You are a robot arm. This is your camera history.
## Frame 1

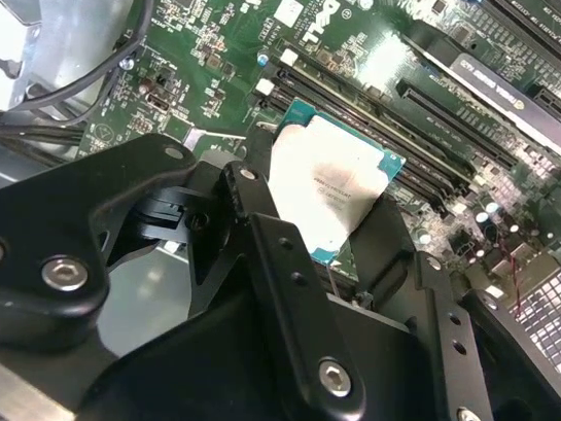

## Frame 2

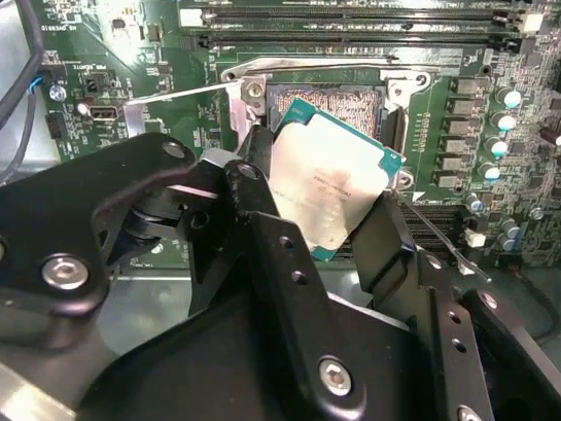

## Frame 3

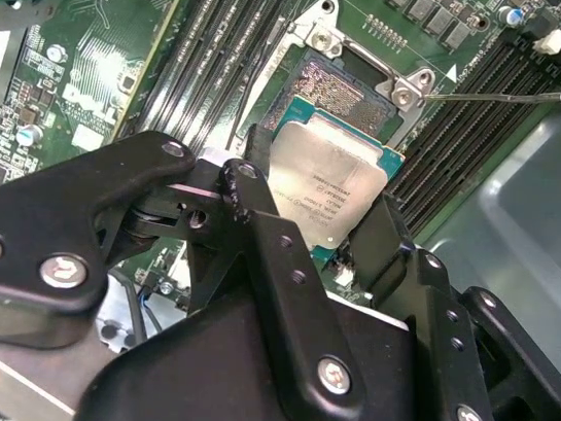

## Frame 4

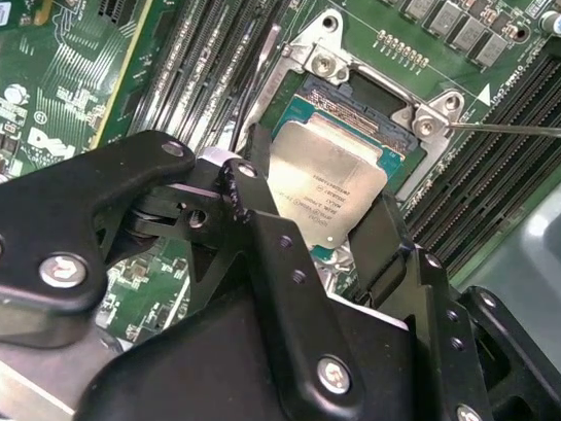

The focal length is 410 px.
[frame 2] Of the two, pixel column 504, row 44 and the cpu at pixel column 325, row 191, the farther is pixel column 504, row 44.
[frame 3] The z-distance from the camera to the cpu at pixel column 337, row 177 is 142 mm.
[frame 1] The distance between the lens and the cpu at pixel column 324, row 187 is 143 mm.
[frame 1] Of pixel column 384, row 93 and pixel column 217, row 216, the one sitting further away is pixel column 384, row 93.
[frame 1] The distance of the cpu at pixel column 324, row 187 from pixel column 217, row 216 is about 49 mm.
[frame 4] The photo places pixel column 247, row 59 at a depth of 151 mm.
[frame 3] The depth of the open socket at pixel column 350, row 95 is 192 mm.
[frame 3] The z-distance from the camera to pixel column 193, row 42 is 181 mm.
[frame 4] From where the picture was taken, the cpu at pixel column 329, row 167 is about 141 mm away.
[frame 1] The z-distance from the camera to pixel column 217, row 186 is 111 mm.
